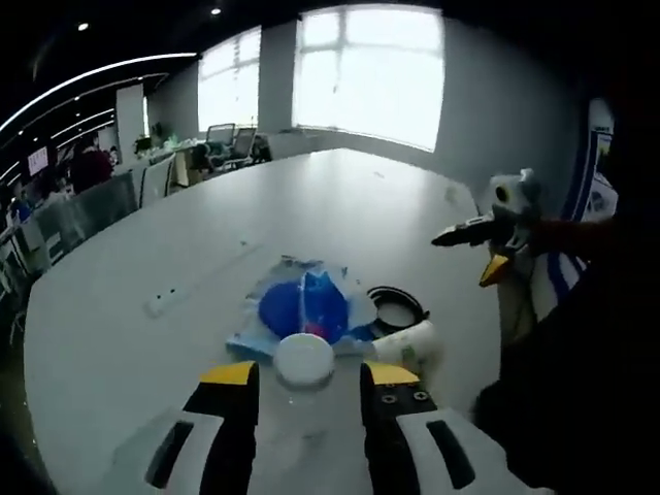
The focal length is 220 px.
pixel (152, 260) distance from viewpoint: 421 mm
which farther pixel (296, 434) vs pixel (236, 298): Pixel (236, 298)
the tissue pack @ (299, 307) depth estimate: 333 mm
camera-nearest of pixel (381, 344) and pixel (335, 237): Pixel (381, 344)
